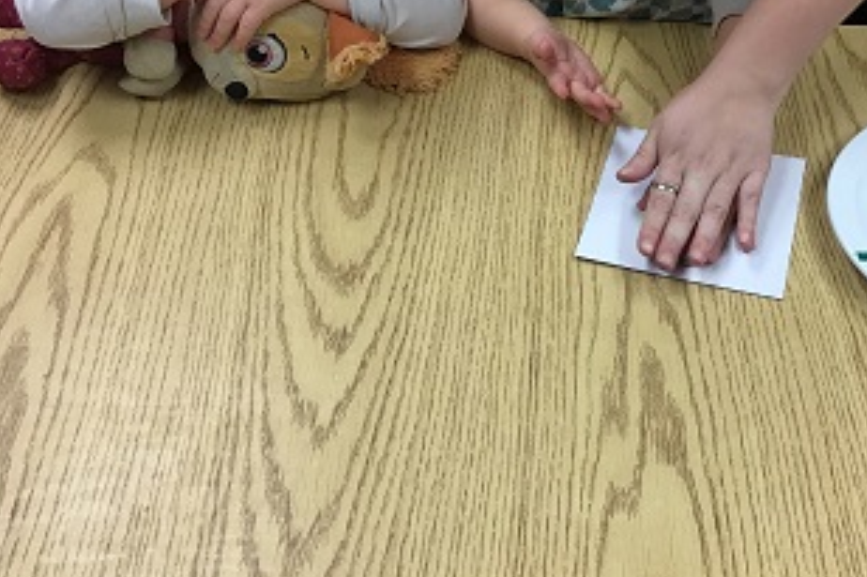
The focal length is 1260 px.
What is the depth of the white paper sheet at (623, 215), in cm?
88.0
